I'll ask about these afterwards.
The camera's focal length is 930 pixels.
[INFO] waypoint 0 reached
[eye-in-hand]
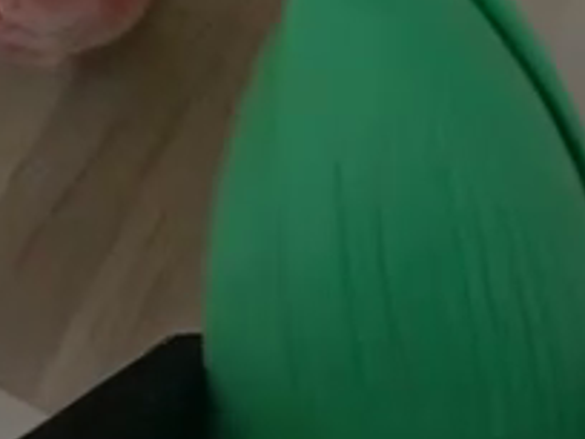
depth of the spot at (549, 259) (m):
0.089
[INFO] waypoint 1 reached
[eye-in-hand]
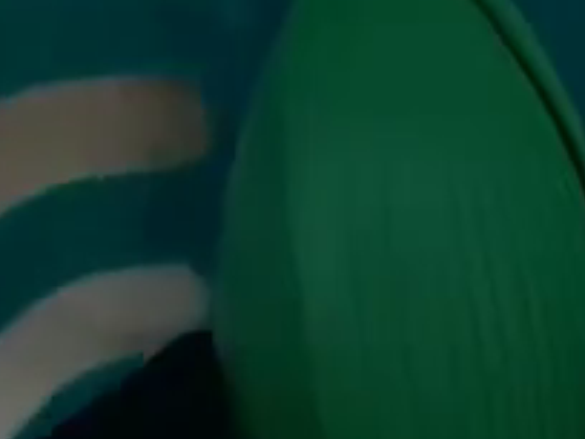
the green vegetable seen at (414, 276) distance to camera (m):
0.086
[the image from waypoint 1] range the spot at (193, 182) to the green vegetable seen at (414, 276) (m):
0.048
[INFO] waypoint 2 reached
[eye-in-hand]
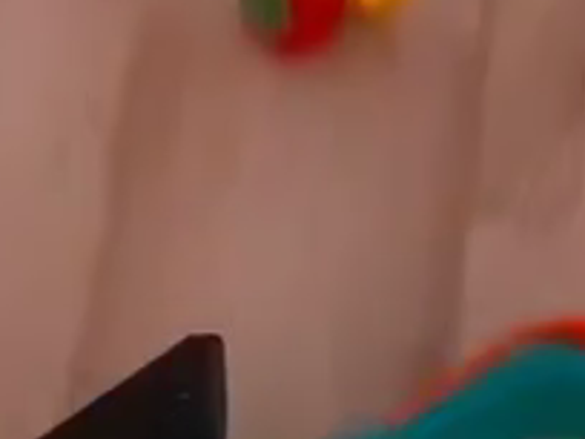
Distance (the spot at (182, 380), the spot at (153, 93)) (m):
0.279
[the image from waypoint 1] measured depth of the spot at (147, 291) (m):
0.129
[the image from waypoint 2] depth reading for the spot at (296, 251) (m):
0.357
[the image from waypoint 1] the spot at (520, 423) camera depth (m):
0.087
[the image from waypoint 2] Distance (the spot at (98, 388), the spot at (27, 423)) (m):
0.027
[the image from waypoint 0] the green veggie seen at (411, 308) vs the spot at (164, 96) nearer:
green veggie seen at (411, 308)
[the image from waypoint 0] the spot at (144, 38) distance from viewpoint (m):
0.116
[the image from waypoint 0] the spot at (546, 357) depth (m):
0.088
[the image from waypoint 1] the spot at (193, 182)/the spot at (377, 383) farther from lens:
spot at (193, 182)
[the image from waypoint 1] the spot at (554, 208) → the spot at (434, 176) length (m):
0.013
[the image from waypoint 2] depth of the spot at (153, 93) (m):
0.360
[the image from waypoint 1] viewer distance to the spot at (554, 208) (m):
0.091
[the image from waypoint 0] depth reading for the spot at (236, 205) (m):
0.094
